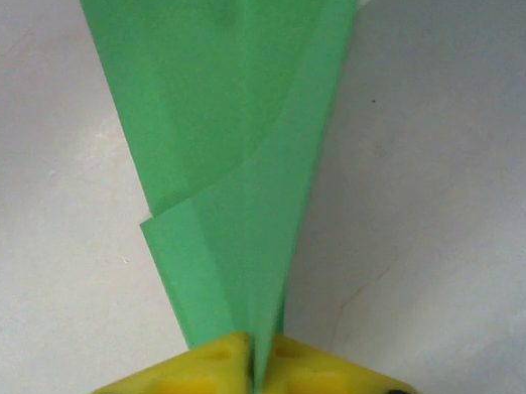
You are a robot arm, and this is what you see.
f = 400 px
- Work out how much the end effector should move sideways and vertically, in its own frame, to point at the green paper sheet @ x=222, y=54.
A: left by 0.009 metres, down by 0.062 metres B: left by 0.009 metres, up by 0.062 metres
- B
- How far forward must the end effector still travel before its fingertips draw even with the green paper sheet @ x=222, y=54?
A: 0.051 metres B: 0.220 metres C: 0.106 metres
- A
